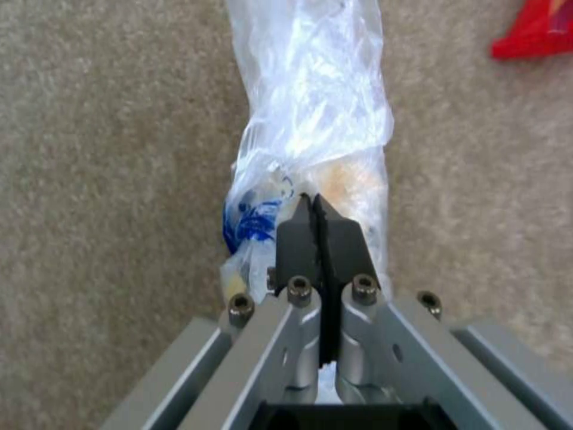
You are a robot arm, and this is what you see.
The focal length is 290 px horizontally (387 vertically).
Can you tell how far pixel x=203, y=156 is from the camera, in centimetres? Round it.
Approx. 18 centimetres
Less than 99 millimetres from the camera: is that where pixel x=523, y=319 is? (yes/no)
No
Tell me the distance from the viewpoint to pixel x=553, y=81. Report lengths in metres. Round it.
Approx. 0.21 metres
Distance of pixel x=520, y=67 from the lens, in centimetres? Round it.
Approx. 20 centimetres
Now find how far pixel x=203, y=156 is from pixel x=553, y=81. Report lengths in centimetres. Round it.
Approx. 25 centimetres
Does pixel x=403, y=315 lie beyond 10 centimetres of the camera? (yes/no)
No
